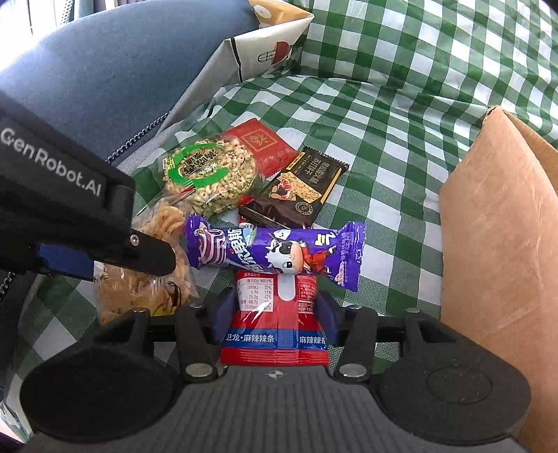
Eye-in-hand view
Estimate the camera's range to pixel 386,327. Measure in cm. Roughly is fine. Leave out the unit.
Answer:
8
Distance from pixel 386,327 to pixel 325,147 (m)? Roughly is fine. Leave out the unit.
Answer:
0.24
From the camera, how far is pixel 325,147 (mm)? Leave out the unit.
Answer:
278
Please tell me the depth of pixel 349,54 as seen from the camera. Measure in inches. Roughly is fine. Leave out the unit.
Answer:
14
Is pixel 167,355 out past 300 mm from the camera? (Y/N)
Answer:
N.
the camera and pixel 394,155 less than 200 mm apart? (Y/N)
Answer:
N.
